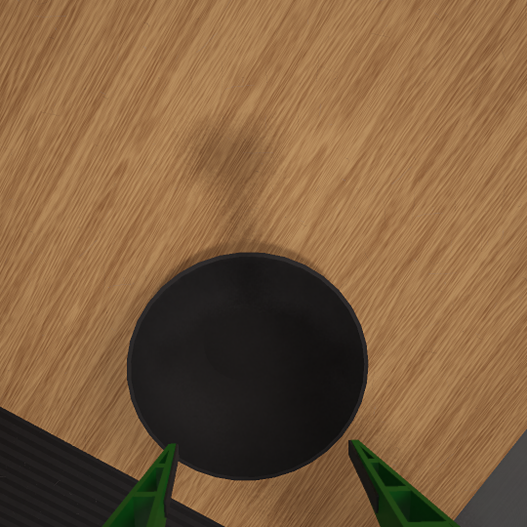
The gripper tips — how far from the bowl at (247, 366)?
about 16.6 cm
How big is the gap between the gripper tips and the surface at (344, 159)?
about 23.2 cm
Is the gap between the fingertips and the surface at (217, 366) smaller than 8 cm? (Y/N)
N
